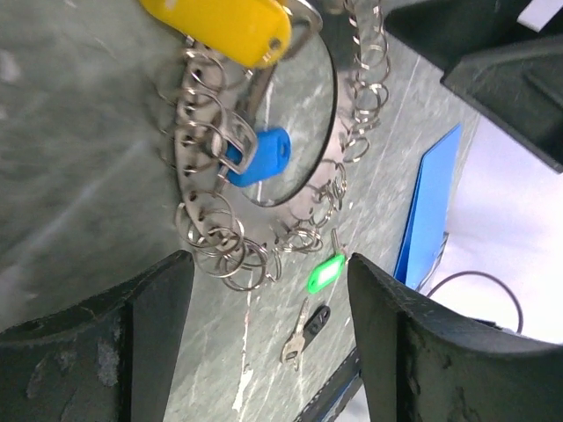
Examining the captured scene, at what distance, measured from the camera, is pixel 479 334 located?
0.071m

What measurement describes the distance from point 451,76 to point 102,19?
139 mm

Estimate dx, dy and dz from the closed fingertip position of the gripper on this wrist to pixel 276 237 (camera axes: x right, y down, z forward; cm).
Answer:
(0.2, -0.3, 6.9)

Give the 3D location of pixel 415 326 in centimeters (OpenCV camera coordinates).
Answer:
(2.7, 2.4, 7.7)

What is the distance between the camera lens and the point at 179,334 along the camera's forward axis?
0.436 ft

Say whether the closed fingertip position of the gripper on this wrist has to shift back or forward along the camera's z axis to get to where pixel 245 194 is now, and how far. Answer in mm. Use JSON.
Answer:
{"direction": "forward", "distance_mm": 32}

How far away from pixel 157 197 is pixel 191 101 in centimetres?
3.6

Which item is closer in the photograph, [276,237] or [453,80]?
[453,80]

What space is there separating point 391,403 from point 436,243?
1.789ft

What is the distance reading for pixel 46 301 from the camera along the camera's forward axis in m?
0.117

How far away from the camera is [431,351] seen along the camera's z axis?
6.6 centimetres

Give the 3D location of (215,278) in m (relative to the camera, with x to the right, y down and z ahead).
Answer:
(-0.032, 0.033, 0.184)

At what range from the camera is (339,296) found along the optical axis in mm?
350

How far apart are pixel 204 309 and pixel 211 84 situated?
0.105 metres

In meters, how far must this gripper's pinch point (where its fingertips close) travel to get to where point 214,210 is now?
0.035

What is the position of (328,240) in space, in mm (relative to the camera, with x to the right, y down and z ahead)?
(35, 22, 281)

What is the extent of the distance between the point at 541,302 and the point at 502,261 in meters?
0.104

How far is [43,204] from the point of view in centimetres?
10.6

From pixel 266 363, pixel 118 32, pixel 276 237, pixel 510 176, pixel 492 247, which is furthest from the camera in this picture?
pixel 492 247

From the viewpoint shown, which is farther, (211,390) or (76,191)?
(211,390)

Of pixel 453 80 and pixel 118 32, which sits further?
pixel 453 80

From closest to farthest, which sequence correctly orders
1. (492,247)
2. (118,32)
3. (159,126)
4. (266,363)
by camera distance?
(118,32), (159,126), (266,363), (492,247)

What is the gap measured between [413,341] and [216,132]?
0.104 metres

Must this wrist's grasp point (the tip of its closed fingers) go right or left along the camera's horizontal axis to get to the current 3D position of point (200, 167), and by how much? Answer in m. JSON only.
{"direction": "left", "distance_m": 0.026}

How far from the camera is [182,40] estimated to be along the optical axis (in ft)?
0.408

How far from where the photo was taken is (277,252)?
22.5 centimetres

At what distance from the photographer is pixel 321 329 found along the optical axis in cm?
32.0
